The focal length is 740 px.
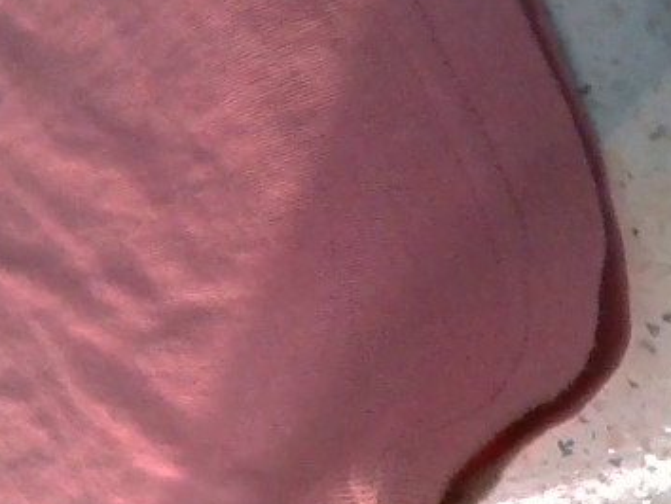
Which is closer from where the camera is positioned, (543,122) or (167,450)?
(543,122)

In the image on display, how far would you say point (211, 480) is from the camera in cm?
17.8

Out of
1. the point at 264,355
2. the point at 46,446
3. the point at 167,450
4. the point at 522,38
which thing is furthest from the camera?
the point at 46,446

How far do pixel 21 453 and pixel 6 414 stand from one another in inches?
0.47

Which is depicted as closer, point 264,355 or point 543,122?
point 543,122

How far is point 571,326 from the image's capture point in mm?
126

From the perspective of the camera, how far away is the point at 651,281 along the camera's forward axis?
0.118 meters

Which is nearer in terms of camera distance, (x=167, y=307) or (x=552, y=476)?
(x=552, y=476)

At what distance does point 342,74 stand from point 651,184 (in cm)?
5.7

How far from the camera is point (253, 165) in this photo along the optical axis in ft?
0.491

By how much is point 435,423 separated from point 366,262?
0.035 metres

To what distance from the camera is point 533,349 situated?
13.1cm

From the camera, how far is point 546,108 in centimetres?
12.0

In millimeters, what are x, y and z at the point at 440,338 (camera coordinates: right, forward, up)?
(20, 140, -16)

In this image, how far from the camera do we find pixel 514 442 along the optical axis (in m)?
0.136

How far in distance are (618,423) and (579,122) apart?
0.053 m

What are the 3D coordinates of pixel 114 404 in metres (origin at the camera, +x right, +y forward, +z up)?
(-0.054, 0.186, -0.038)

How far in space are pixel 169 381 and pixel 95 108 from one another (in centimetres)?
6.2

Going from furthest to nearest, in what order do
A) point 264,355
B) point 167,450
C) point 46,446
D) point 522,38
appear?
point 46,446
point 167,450
point 264,355
point 522,38

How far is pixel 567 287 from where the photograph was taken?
125 mm

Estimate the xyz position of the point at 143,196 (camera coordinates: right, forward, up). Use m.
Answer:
(-0.041, 0.165, 0.012)

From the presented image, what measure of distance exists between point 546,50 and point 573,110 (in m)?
0.011

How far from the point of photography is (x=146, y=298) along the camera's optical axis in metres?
0.172
